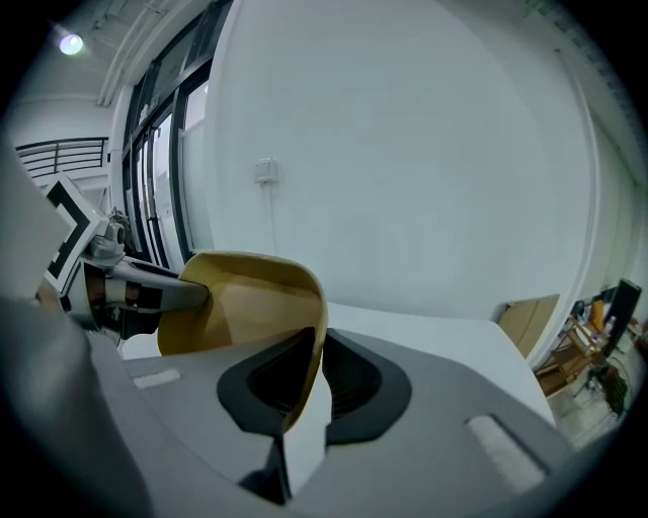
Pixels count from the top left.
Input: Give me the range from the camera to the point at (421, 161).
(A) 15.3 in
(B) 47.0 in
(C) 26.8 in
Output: A
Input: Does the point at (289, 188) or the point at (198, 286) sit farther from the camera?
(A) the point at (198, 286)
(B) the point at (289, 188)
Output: B
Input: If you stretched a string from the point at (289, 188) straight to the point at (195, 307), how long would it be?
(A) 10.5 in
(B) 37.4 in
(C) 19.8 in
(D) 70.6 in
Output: C
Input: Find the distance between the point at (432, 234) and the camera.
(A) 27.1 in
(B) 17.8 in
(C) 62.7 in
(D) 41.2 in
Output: B
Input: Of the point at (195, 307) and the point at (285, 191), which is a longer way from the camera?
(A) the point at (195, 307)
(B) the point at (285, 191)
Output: B
